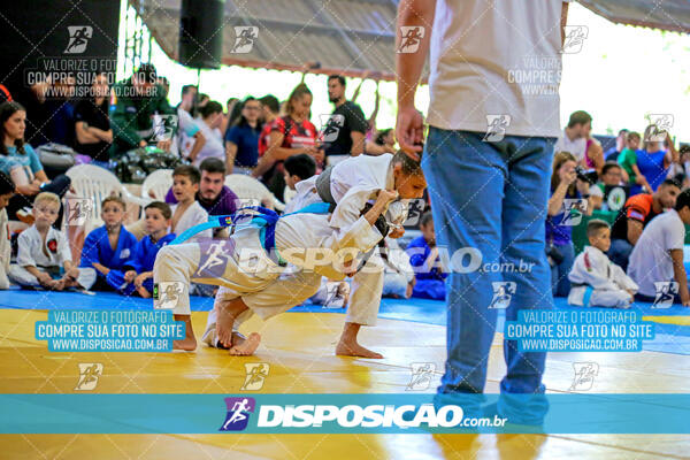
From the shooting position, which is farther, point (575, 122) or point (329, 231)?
point (575, 122)

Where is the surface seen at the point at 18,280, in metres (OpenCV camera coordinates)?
(-2.35, 0.36, 6.35)

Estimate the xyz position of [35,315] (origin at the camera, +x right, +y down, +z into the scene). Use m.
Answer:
(-1.73, 0.48, 4.92)

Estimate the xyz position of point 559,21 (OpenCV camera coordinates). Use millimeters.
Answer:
(638, -621, 2617)

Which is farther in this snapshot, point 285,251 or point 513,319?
point 285,251

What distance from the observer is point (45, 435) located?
2.15 metres

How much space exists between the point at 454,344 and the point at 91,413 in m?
1.03

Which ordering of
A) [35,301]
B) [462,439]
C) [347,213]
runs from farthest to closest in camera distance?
[35,301], [347,213], [462,439]

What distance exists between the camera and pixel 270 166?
7.71 m

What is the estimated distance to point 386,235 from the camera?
394cm

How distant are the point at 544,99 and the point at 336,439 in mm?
1143

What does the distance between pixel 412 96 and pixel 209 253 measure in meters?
1.64

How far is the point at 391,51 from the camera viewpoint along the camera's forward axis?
14258 mm

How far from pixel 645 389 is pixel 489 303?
47.6 inches

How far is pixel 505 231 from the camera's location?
259 cm

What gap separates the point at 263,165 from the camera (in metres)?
7.72

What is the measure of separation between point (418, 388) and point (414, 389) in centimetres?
3

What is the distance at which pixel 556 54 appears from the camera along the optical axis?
2.61m

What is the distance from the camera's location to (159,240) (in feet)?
20.6

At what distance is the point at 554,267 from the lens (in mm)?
7945

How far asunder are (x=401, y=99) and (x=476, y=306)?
2.04ft

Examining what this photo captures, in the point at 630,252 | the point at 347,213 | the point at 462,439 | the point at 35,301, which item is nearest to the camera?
the point at 462,439
